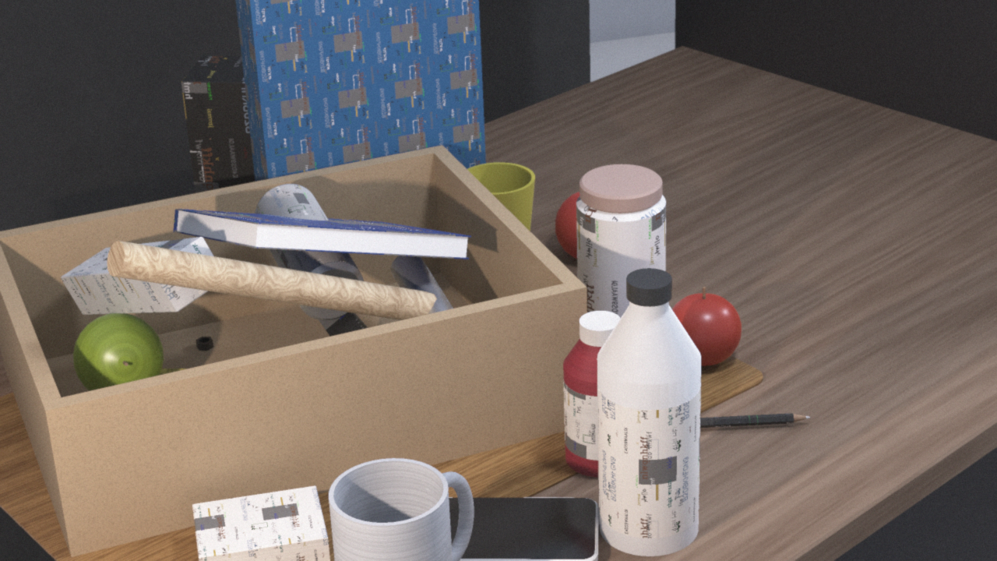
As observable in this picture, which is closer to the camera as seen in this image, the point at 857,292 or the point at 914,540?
the point at 857,292

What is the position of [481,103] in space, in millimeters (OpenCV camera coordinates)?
(-15, -156, 1612)

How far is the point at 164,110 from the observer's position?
6.164 feet

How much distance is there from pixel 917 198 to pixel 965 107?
18.0 centimetres

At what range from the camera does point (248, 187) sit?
1539 mm

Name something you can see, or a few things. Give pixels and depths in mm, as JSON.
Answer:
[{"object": "jar", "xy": [618, 231], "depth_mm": 1465}, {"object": "mug", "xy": [396, 502], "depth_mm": 1197}]

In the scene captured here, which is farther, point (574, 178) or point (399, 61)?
point (574, 178)

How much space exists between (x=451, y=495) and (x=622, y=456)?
0.160 meters

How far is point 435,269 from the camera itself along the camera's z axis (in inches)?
64.57

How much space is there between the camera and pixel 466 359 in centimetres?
134.2

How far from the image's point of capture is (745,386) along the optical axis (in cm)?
145.3

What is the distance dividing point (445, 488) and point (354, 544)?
0.067m

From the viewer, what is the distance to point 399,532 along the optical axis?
1121 mm

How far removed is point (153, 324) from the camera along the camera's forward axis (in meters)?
1.554

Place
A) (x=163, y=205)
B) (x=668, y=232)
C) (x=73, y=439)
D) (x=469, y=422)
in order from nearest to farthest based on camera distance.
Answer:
(x=73, y=439) < (x=469, y=422) < (x=163, y=205) < (x=668, y=232)

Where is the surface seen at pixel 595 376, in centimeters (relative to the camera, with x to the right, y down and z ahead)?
(6.9, 6.9, 131.0)

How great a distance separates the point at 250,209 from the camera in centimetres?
154.4

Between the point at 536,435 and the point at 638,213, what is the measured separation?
0.666ft
